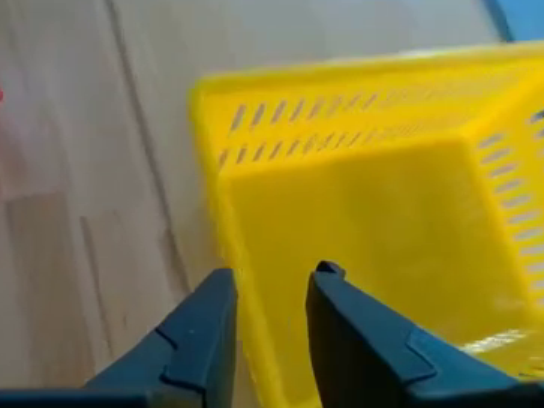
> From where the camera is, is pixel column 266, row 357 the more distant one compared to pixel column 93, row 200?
No.
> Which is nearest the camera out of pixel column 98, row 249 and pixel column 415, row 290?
The nearer one is pixel column 415, row 290.
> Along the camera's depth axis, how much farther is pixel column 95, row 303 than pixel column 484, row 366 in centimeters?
23.5 cm behind.
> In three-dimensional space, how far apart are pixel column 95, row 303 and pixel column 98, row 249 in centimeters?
roughly 3.5 cm
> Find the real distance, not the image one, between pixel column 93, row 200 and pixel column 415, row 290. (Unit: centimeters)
Around 21.8 cm.
